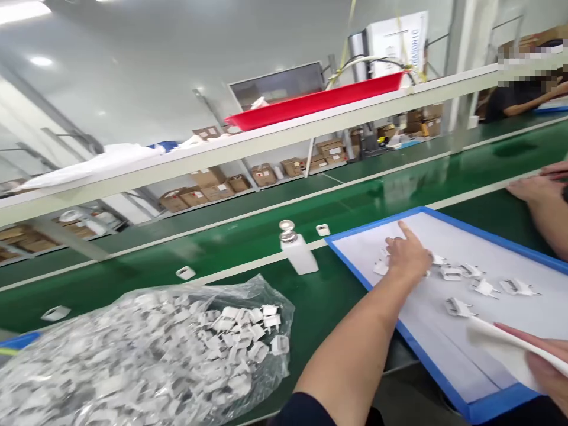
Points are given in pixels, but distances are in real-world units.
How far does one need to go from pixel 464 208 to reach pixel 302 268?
830 mm

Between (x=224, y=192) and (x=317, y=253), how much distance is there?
2.908 meters

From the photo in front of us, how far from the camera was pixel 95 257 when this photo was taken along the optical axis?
1.030m

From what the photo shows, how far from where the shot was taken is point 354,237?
0.541m

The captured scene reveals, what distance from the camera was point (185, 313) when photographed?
455 millimetres

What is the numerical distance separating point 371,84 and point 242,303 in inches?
28.69

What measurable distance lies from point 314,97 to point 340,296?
0.598 metres

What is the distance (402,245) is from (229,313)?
16.94 inches

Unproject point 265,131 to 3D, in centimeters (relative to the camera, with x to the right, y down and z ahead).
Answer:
(-3.8, -23.6, 40.5)

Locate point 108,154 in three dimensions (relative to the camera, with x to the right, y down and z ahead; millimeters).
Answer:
(-372, -167, 425)

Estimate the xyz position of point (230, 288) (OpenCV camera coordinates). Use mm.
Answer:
(-108, 205, 391)

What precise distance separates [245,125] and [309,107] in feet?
0.484

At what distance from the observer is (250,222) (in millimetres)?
925

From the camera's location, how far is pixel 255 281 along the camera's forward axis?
1.285ft

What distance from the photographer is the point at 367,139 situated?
1.422m

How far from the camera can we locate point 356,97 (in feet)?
1.280

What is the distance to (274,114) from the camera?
39.1 centimetres

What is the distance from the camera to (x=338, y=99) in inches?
15.32
